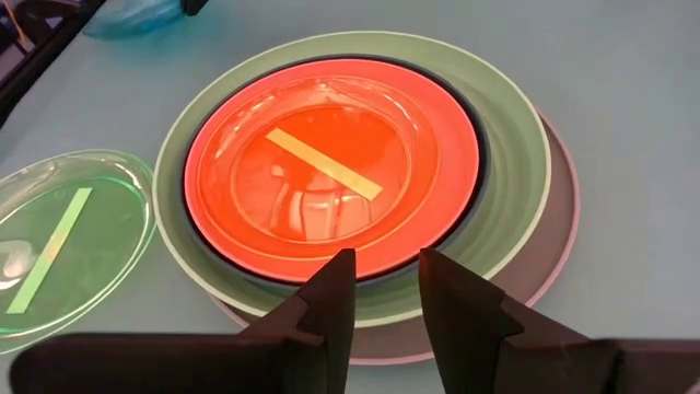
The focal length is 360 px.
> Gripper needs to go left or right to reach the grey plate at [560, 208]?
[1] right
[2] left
1
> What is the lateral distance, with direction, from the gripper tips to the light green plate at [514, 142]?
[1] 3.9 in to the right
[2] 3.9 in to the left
1
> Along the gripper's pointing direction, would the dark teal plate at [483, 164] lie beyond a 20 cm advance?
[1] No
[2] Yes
1
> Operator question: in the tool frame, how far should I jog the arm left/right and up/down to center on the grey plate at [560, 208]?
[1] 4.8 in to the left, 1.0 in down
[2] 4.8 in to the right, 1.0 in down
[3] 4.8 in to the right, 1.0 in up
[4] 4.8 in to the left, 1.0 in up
2
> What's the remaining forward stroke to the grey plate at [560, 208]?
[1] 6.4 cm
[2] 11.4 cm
2
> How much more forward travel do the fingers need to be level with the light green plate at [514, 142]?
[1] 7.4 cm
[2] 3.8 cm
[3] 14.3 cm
3
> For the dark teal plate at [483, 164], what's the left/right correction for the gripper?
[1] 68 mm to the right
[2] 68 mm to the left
1
